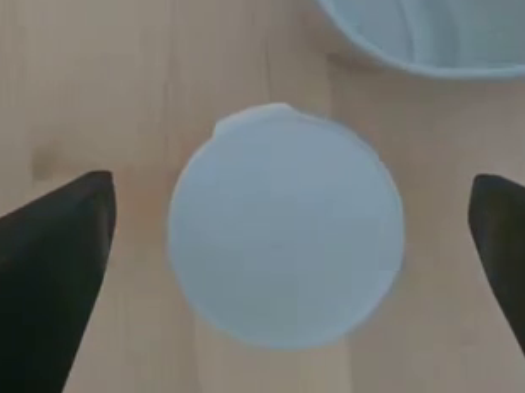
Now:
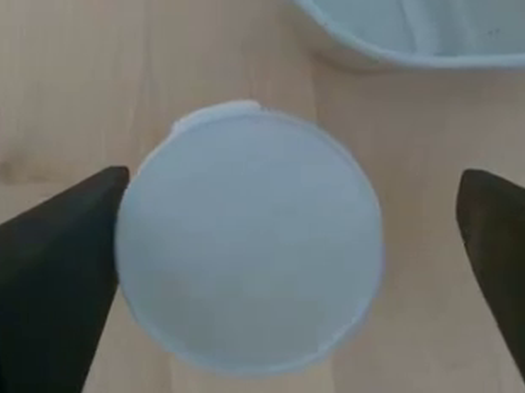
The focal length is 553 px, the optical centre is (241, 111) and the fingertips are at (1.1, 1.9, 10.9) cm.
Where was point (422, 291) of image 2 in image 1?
[434, 280]
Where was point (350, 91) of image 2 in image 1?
[363, 90]
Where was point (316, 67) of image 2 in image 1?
[332, 67]
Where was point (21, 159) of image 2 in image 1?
[54, 157]
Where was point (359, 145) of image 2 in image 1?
[377, 141]
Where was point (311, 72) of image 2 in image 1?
[327, 72]
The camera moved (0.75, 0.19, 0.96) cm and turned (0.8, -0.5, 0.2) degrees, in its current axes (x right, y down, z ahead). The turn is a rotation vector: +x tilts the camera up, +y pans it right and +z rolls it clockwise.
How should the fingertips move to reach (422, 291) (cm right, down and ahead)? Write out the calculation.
Match in image 1: (434, 280)
Lens distortion: small, but the point shifts too little to triangulate reliably
Estimated depth: about 15.0 cm
Right of the camera = (x - centre x) * depth / focal length = (422 - 241) * 15.0 / 553 = 4.9 cm
Down from the camera = (y - centre y) * depth / focal length = (291 - 111) * 15.0 / 553 = 4.9 cm
From the fingertips = (right, down, depth) - fingertips = (4.9, 4.9, 15.0) - (1.1, 1.9, 10.9) = (3.8, 3.0, 4.1) cm
If I closed now, would that point be between the fingertips? no
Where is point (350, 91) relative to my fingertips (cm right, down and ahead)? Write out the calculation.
Match in image 1: (363, 90)
Lens distortion: small
With the camera's turn undone = (363, 90) rotated by (-0.8, 0.5, -0.2) degrees = (368, 97)
Disparity in x = 368 - 350 = 18 px
Pixels from centre = 368 - 241 = 127 px
Depth = (focal length * move right - pixels from centre * move ahead) / disparity = (553 * 0.75 - 127 * 0.96) / 18 = (414.75 - 121.92) / 18 = 292.83 / 18 = 16.3 cm
Right of the camera = (x - centre x) * depth / focal length = (350 - 241) * 16.3 / 553 = 3.2 cm
Down from the camera = (y - centre y) * depth / focal length = (91 - 111) * 16.3 / 553 = -0.6 cm
From the fingertips = (right, down, depth) - fingertips = (3.2, -0.6, 16.3) - (1.1, 1.9, 10.9) = (2.1, -2.5, 5.4) cm
If I closed now, would that point be between the fingertips? no
